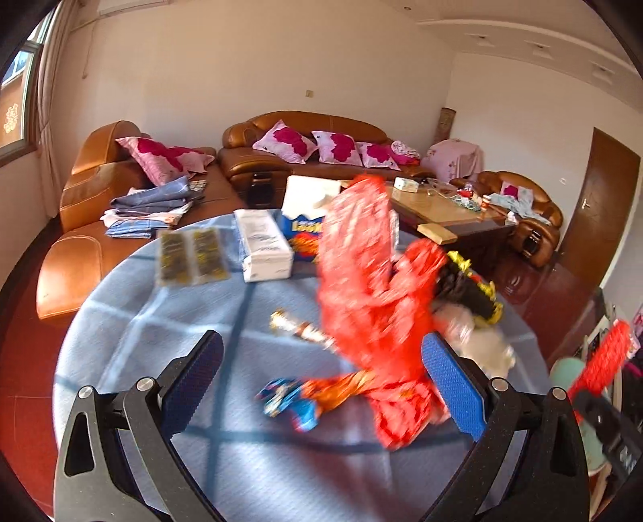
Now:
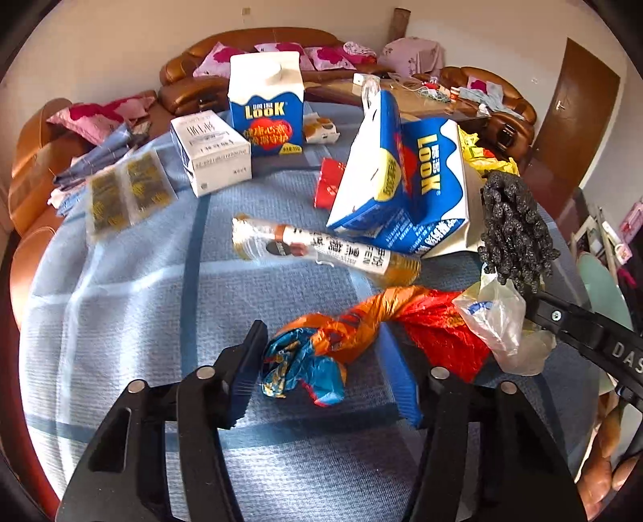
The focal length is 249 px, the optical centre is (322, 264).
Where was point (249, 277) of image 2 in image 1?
[276, 346]
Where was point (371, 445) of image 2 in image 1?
[326, 463]
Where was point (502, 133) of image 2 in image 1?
[529, 240]
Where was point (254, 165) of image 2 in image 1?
[292, 269]
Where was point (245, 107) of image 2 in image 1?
[293, 221]
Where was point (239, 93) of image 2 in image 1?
[291, 210]
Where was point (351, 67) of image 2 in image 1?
[396, 167]
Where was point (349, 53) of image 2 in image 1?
[395, 153]
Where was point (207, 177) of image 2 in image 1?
[258, 270]
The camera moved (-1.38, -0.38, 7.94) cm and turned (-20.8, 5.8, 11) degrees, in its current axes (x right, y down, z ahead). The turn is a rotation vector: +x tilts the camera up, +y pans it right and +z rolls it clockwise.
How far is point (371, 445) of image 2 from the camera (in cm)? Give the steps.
Same point in image 1: (326, 463)
Lens distortion: too large to triangulate
Depth ~ 9.1 cm
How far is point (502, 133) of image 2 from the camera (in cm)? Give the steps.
Same point in image 1: (529, 240)
Lens distortion: too large to triangulate
Depth ~ 173.6 cm
